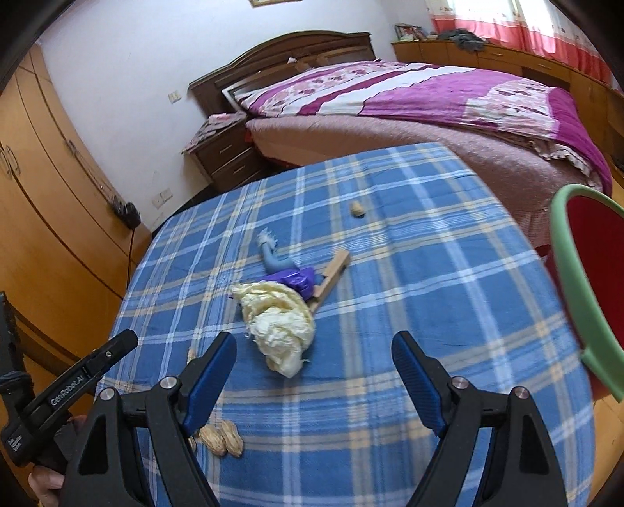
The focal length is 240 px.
range delta the spot at pixel 231,238 minus the spot at pixel 435,421 ... 9.9 inches.
the spot at pixel 364,429 compared to the spot at pixel 478,188, nearer ... The spot at pixel 364,429.
direct distance the spot at pixel 231,238–the spot at pixel 364,429 ... 10.9 inches.
the spot at pixel 267,286 z-depth ... 6.8 inches.
the spot at pixel 415,255 distance to camera ... 7.9 inches.
